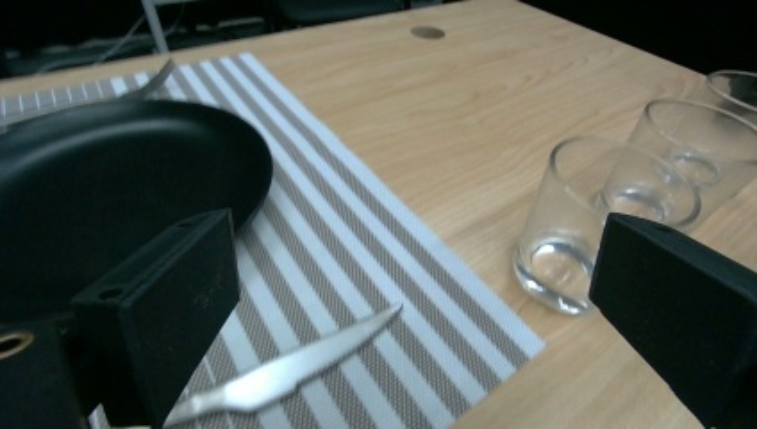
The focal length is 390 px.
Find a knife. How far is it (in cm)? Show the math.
Location: (245, 394)
Edge pixels: (280, 358), (294, 389)
Apparent size = √((294 − 280)² + (389 − 358)²) = 34 px
Physical size ≈ 1.7 cm
Distance = focal length × physical size ÷ apparent size = 390 × 1.7 ÷ 34 = 19.5 cm
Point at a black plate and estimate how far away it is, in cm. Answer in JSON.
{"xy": [116, 167], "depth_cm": 29.2}
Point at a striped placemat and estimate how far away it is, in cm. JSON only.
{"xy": [340, 254], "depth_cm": 25.7}
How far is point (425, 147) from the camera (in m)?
0.35
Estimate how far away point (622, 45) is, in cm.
56.6
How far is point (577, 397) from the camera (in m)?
0.20
